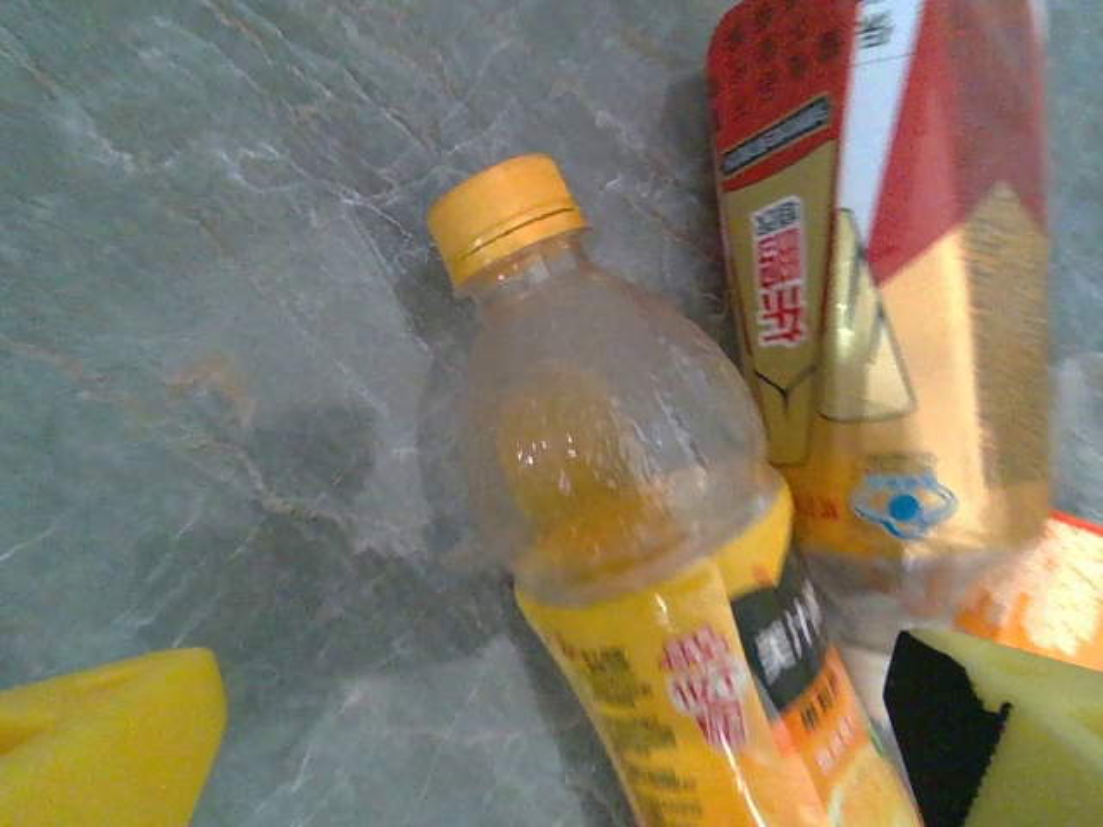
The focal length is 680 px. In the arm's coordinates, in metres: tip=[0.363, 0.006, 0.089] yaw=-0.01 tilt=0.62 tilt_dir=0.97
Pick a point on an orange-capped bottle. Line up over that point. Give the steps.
Orange-capped bottle: at (621, 519)
Going straight down, the gripper lands at: (436, 573)
Gap right in the picture: about 0.022 m
Gap up in the picture: about 0.017 m
Picture right, in the arm's axes = (cos(yaw), sin(yaw)) = (cos(-0.01), sin(-0.01)) = (1.000, -0.010)
Picture up, in the arm's axes = (-sin(yaw), cos(yaw)) = (0.010, 1.000)
Move = gap right * picture right + gap up * picture up = 0.022 * (1.000, -0.010) + 0.017 * (0.010, 1.000) = (0.022, 0.017) m
Target = tip + move = (0.363, 0.006) + (0.022, 0.017) = (0.385, 0.023) m
Distance to move = sqrt(0.022^2 + 0.017^2) = 0.028 m
Lined up already (within 0.02 m)? 0.028 >= 0.02, so no
